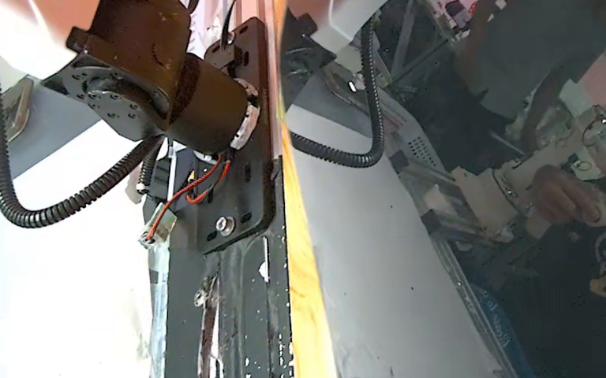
* **farther target (the spot at pixel (x=159, y=231), the spot at pixel (x=43, y=25)):** The spot at pixel (x=159, y=231).
* **farther from lens, the spot at pixel (x=117, y=282) or the spot at pixel (x=126, y=74):** The spot at pixel (x=117, y=282).
* **the spot at pixel (x=153, y=168) distance from viewpoint:** 51.6cm.
* **greater camera distance (the spot at pixel (x=68, y=87), the spot at pixel (x=0, y=374)):** The spot at pixel (x=0, y=374).
